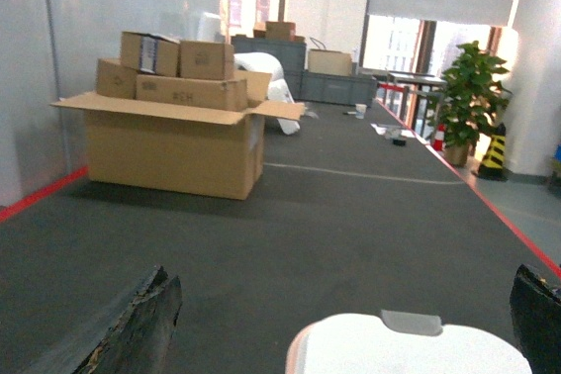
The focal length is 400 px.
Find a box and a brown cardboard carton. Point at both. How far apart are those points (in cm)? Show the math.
Box: at (144, 51), depth ~ 105.7 cm
Brown cardboard carton: at (116, 78), depth ~ 108.4 cm
Gap across the image ~ 11.1 cm
Depth gap = 108.4 - 105.7 = 2.7 cm
Total distance = sqrt(gap across the image**2 + depth gap**2) = sqrt(11.1**2 + 2.7**2) = 11.4 cm
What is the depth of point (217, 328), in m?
0.628
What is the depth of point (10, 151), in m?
0.957
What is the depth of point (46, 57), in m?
1.050
